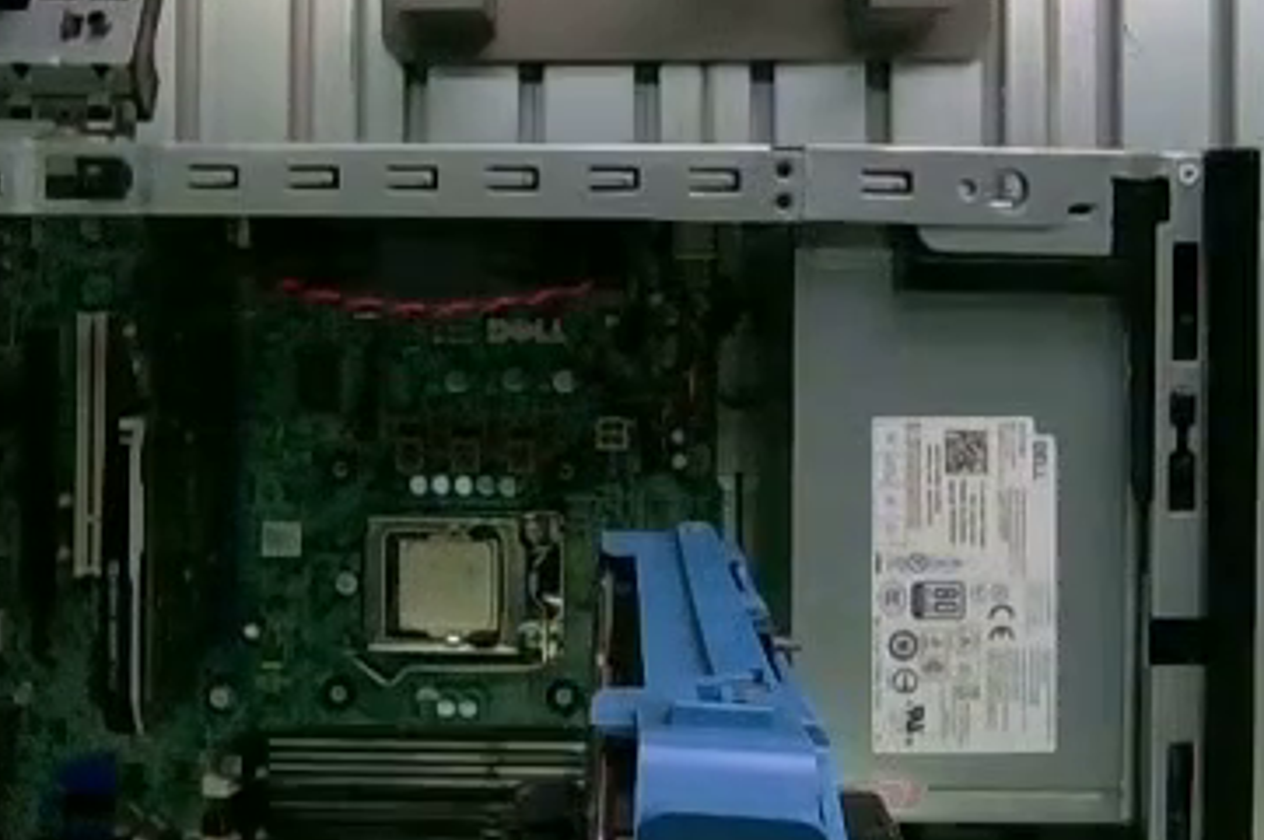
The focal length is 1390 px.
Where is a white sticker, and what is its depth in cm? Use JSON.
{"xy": [957, 484], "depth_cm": 31.8}
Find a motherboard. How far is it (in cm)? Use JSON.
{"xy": [313, 470], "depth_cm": 45.9}
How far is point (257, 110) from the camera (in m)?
0.475
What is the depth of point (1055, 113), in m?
0.477
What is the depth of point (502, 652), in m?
0.454
